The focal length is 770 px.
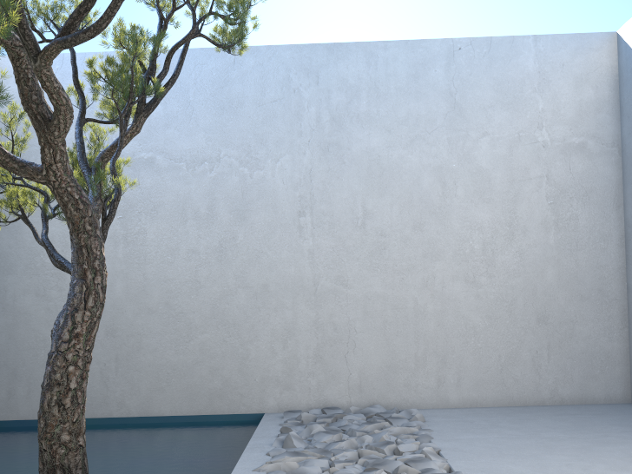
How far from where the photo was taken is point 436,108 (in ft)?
19.1

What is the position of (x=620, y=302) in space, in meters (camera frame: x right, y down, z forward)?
(2.24, 0.48, 5.67)

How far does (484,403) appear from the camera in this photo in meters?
5.62

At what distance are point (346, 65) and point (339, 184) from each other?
0.89 meters

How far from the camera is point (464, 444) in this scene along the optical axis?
13.7ft

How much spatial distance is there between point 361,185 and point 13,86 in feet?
8.98

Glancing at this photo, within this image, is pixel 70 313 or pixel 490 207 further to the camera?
pixel 490 207

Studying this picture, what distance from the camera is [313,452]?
3.93 metres

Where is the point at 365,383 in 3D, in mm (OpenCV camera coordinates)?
(364, 1085, 5643)

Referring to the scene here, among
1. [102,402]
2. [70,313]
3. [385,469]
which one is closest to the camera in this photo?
[70,313]

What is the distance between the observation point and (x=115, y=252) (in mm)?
5751

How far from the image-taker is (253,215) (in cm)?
576

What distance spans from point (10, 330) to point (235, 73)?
2566 millimetres

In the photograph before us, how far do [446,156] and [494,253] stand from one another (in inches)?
31.5

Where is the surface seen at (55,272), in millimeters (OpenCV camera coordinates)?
(-1962, 265, 5747)

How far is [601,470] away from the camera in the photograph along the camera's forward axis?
11.3ft

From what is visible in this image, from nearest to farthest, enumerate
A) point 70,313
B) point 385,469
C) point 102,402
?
point 70,313
point 385,469
point 102,402

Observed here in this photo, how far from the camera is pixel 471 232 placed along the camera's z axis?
5732 millimetres

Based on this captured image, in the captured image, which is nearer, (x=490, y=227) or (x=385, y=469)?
(x=385, y=469)

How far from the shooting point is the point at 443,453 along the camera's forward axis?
3.94m

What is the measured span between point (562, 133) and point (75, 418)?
4.34 metres

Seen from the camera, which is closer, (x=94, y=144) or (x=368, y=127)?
(x=94, y=144)

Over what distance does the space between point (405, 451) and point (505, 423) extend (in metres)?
1.18
